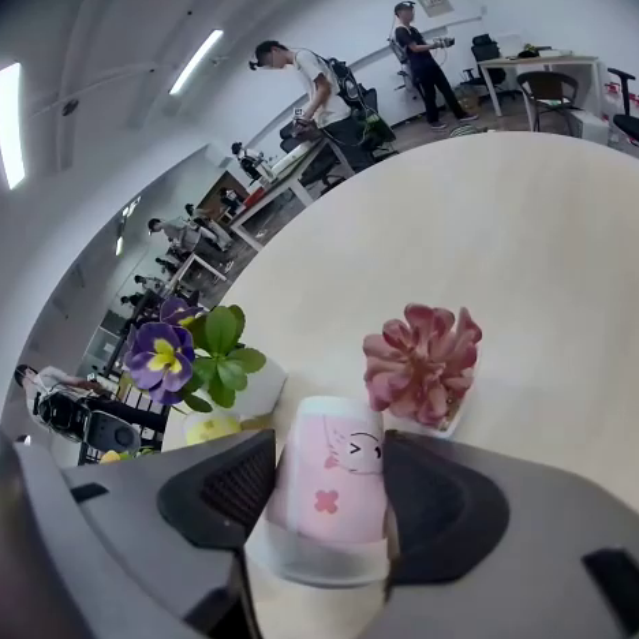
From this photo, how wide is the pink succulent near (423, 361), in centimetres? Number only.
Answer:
5.1
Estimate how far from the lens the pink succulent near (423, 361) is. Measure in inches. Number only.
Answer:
3.1
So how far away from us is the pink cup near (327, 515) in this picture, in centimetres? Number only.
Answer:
6.7
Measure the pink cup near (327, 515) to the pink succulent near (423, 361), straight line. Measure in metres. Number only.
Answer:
0.075
